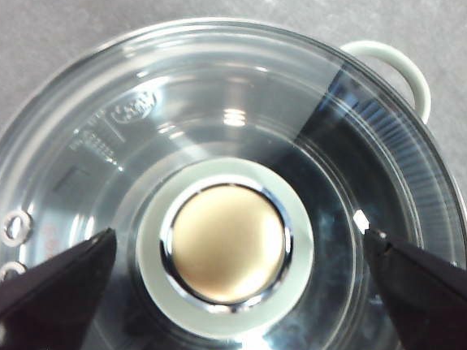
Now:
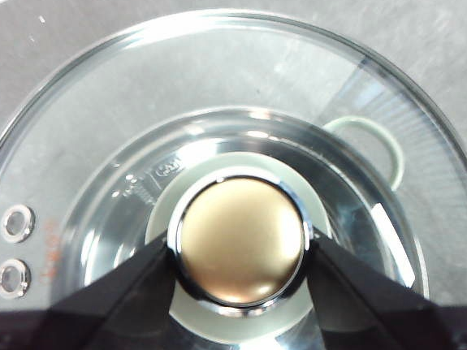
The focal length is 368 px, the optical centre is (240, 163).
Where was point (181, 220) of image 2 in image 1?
moved
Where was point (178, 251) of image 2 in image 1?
moved
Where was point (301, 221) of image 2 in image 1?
moved
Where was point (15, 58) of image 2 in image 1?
out of view
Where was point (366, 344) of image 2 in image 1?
on the gripper
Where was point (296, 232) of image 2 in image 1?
moved
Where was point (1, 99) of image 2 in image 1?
out of view
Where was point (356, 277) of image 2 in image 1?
on the gripper
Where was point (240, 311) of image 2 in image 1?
moved
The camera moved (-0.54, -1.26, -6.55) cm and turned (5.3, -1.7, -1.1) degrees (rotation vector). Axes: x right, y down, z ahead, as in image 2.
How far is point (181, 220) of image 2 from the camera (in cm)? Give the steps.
In image 1: it moved, so can't triangulate
Depth by eye ≈ 11.0 cm
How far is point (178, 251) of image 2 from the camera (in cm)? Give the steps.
In image 1: it moved, so can't triangulate
Depth by eye ≈ 10.8 cm
